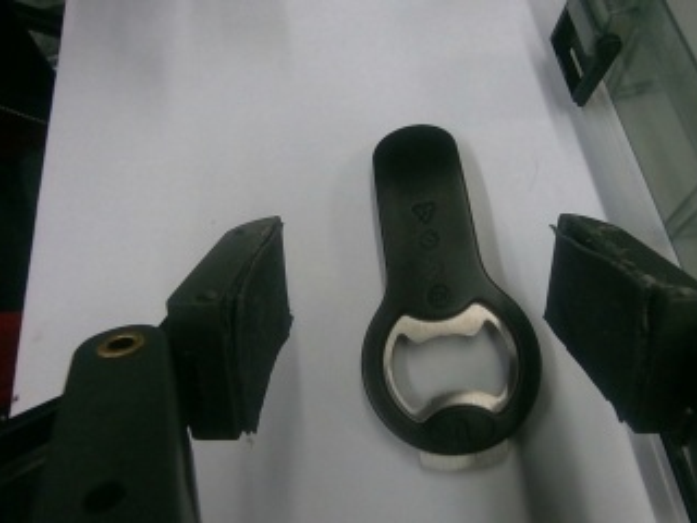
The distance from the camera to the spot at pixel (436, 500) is 11.4cm.
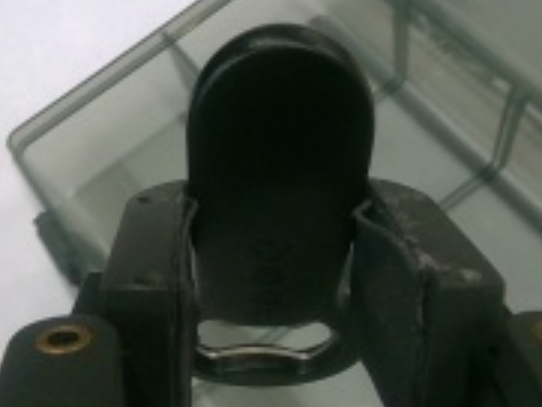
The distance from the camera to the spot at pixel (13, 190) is 25.4cm.
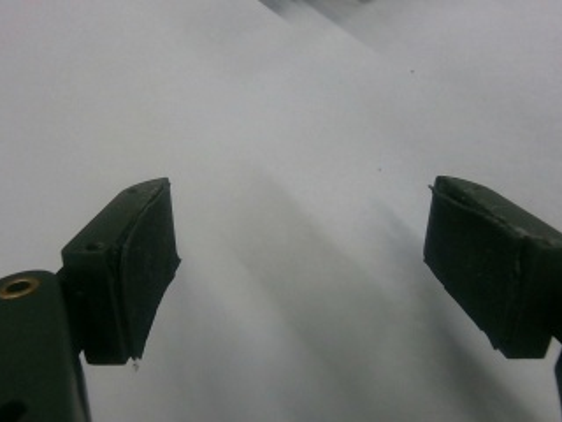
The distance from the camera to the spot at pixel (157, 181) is 9.6cm.
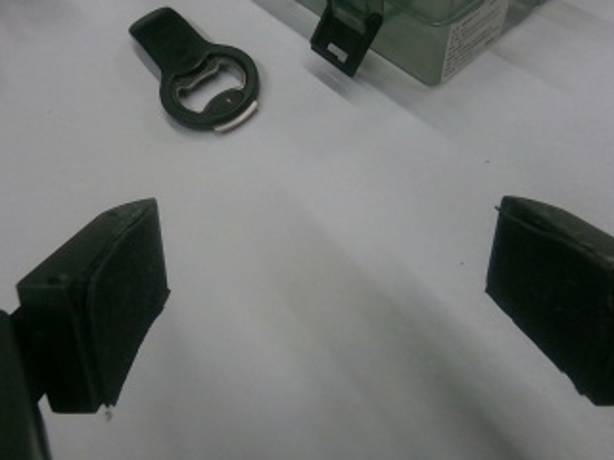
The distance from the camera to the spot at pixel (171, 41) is 20.1cm.
